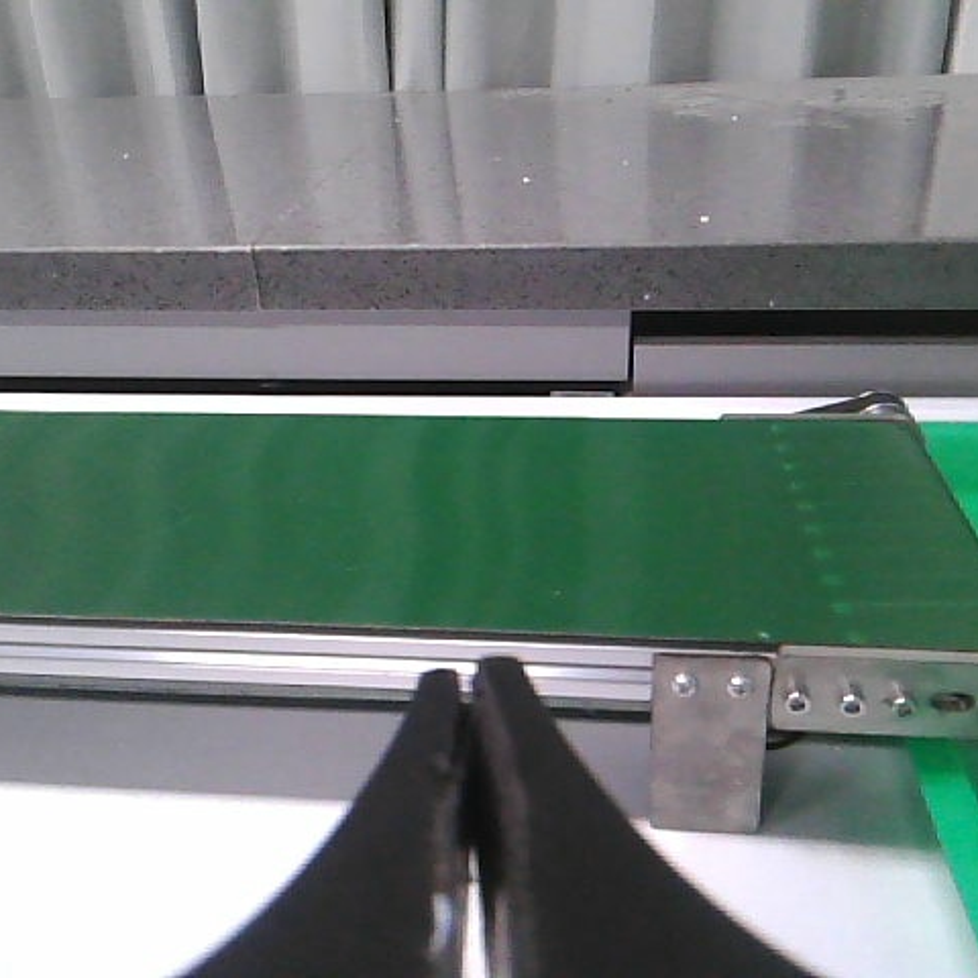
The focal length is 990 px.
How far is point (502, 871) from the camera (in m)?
0.079
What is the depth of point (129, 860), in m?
0.315
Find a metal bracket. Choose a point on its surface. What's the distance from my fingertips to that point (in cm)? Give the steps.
Where the fingertips would meet: pixel (482, 738), depth ~ 11.7 cm
Metal bracket: pixel (710, 701), depth ~ 28.5 cm
Forward = object depth - fingertip depth = 28.5 - 11.7 = 16.8 cm
Right of the fingertips ~ 6.6 cm
Down from the fingertips ~ 3.5 cm
Distance = sqrt(forward**2 + right**2 + down**2) = sqrt(16.8**2 + 6.6**2 + 3.5**2) = 18.4 cm
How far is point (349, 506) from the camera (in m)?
0.362
